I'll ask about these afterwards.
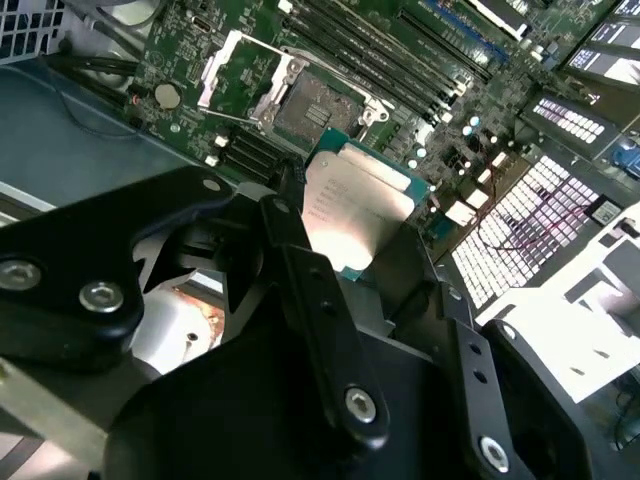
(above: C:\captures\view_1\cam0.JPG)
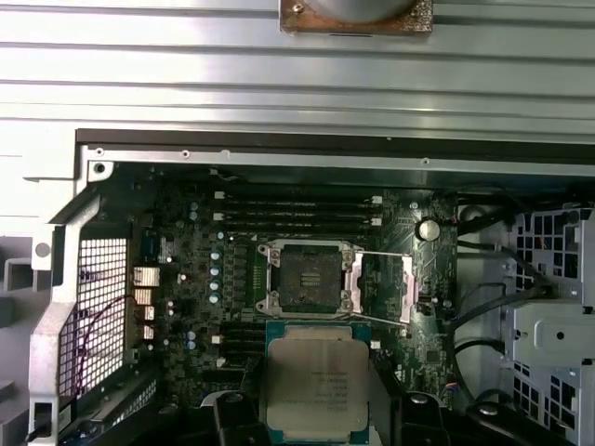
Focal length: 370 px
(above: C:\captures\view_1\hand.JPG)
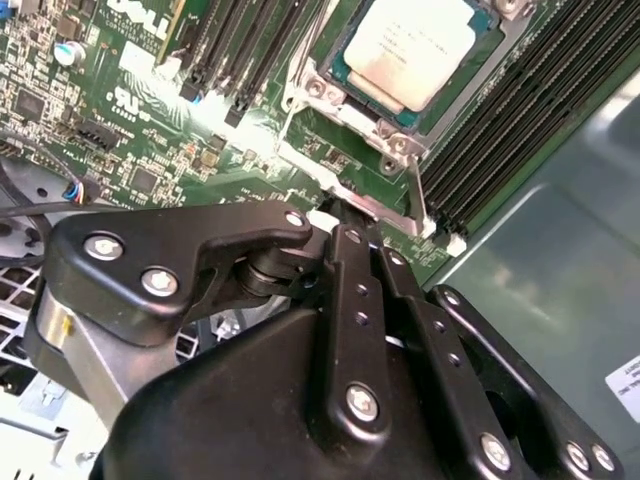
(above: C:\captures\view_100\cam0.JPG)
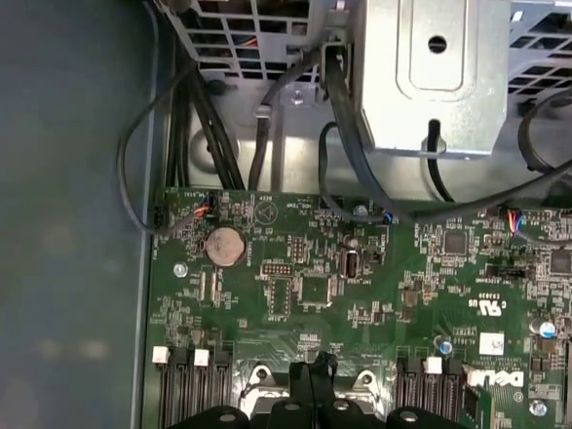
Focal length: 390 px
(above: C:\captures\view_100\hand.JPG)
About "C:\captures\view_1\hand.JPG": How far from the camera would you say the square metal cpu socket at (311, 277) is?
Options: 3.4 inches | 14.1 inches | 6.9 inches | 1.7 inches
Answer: 14.1 inches
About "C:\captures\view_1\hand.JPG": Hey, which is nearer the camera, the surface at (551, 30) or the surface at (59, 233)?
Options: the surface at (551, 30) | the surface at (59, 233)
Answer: the surface at (59, 233)
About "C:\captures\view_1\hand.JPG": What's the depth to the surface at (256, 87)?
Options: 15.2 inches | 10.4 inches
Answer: 15.2 inches
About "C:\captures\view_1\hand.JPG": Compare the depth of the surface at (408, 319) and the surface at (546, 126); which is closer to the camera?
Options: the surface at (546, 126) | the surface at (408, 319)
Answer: the surface at (408, 319)
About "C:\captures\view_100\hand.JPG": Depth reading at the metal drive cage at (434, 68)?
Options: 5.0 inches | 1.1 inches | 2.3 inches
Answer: 5.0 inches
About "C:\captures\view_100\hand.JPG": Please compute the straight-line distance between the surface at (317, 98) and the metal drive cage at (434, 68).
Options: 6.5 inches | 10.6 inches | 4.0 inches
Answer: 4.0 inches
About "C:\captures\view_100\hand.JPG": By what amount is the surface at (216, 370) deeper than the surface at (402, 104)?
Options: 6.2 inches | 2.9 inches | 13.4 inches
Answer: 2.9 inches
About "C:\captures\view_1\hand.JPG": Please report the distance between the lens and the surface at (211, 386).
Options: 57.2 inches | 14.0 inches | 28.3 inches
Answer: 14.0 inches
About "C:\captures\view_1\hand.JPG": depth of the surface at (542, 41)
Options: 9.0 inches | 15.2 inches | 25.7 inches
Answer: 15.2 inches
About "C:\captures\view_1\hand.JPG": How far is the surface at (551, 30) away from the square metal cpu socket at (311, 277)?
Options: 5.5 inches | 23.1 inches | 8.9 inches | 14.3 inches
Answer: 14.3 inches
